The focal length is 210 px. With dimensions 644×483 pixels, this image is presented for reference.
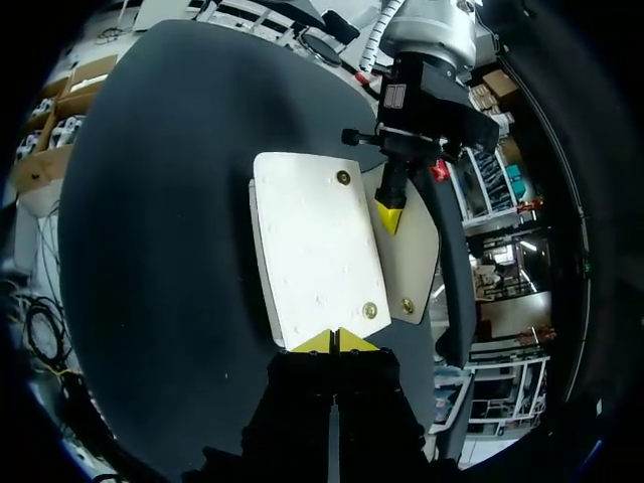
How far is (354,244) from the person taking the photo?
8.94 inches

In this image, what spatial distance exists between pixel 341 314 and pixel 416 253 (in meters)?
0.099

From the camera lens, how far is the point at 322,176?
0.218 m

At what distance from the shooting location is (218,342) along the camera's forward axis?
6.65 inches

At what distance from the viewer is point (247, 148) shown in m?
0.236

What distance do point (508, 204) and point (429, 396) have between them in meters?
2.457

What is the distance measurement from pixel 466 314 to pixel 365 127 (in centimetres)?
112.4

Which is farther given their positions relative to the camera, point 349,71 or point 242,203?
point 349,71

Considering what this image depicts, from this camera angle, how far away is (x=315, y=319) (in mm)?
186

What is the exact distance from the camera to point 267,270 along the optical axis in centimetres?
17.1

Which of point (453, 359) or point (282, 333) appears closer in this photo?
point (282, 333)

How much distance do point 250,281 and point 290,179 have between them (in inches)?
4.42

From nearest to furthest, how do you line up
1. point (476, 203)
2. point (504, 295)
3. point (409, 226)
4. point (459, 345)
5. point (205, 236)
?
point (205, 236) → point (409, 226) → point (459, 345) → point (476, 203) → point (504, 295)

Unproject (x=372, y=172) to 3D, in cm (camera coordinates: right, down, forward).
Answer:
(4.9, -9.8, 25.4)

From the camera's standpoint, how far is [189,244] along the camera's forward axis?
0.170m

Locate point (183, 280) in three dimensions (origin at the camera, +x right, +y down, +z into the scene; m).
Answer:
(-0.138, 0.028, 0.159)

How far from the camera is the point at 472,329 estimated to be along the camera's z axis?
3.760ft

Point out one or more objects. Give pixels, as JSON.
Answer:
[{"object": "black tabletop", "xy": [152, 201]}]
